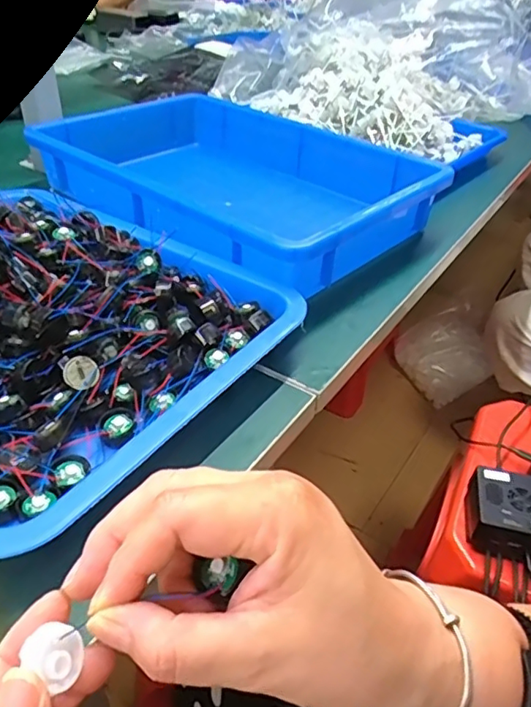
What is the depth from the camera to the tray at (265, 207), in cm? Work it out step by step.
Opposite edges: (26, 129), (406, 240)
Real size parallel to the image plane ≈ 40.1 cm
Size in pixels = √((406 − 26)² + (240 − 129)²) = 396 px
Focal length ≈ 560 px
Distance = focal length × real size / size in pixels = 560 × 40.1 / 396 = 56.7 cm
